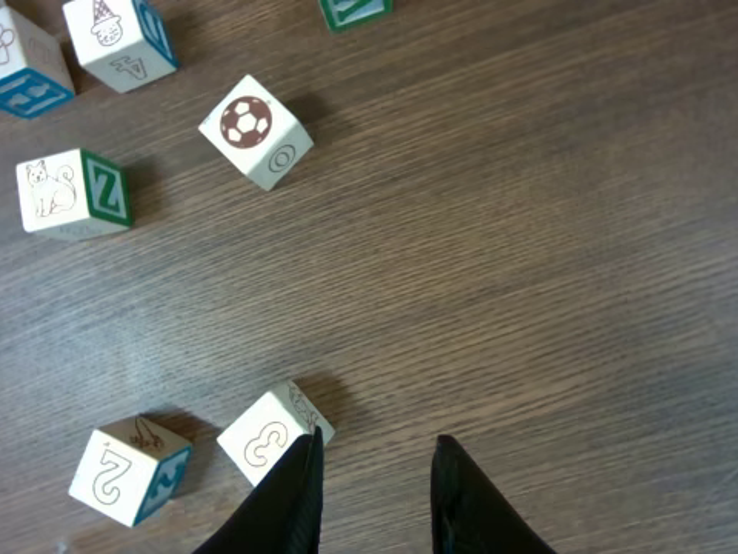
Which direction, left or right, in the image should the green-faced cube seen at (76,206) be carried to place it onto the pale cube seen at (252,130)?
right
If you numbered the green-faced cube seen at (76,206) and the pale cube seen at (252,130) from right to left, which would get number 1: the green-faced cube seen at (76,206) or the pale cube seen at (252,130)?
the pale cube
